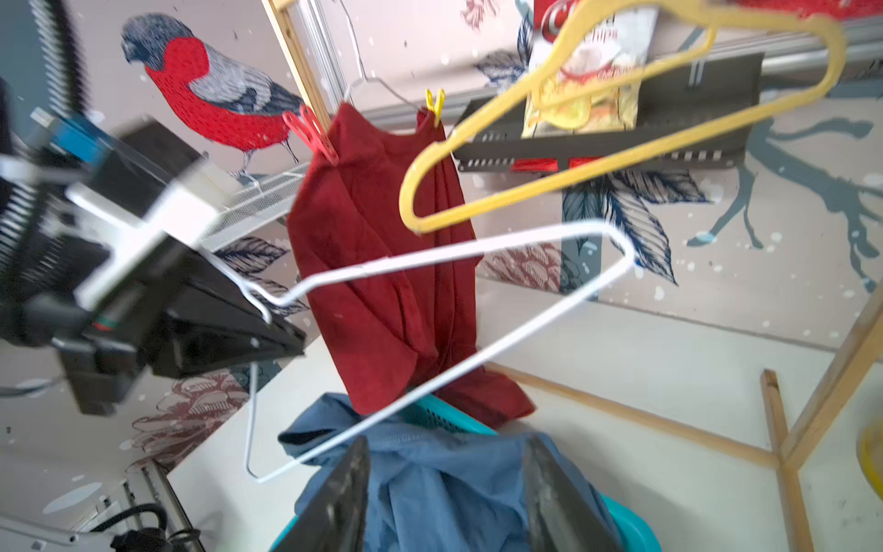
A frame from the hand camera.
my fingertips and the red clothespin at pixel (308, 129): how far apart?
A: 119.9 cm B: 47.8 cm C: 30.2 cm D: 75.7 cm
C
my fingertips and the dark red t-shirt at pixel (397, 323): how far apart?
A: 12.7 cm B: 27.8 cm C: 5.8 cm
B
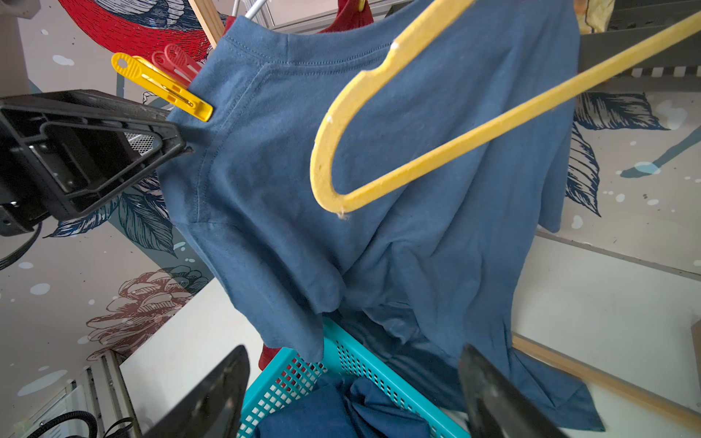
my fingertips and the blue t-shirt at pixel (422, 257): how far apart?
A: 26.4 cm B: 69.1 cm C: 42.7 cm D: 16.3 cm
A
my fingertips and the yellow clothespin at pixel (140, 72): how far apart?
A: 21.0 cm B: 33.8 cm C: 13.1 cm
A
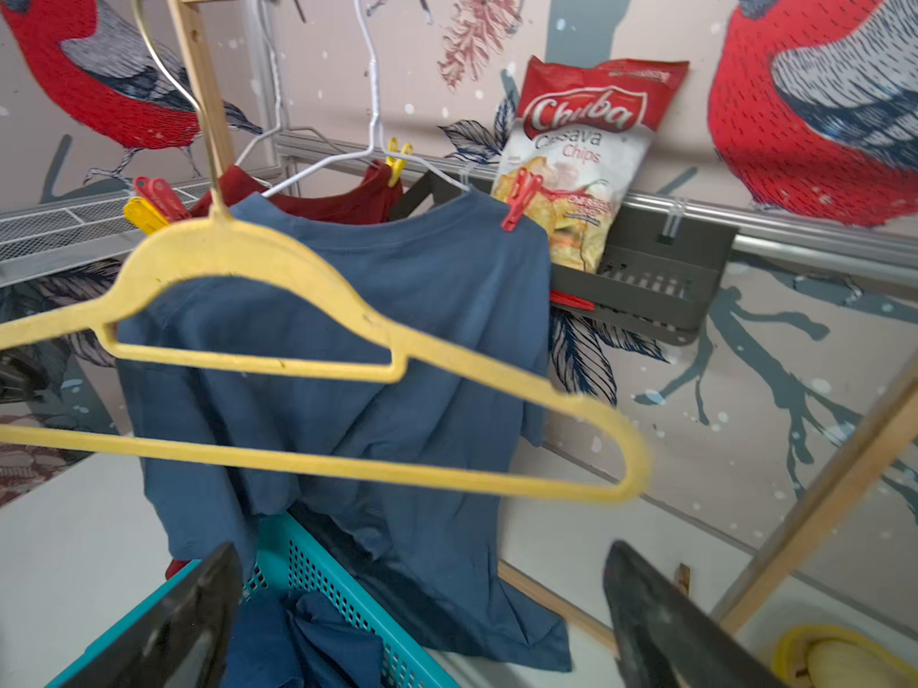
my fingertips and the blue t-shirt at pixel (453, 276): how far apart?
A: 20.3 cm B: 30.9 cm
B
my fingertips and the red clothespin at pixel (526, 184): how far apart?
A: 74.2 cm B: 34.7 cm C: 16.2 cm
B
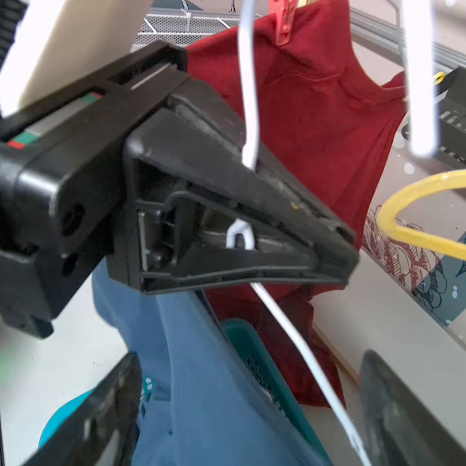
my fingertips and the teal plastic basket at pixel (272, 377): how far apart?
A: 64.2 cm B: 35.7 cm
B
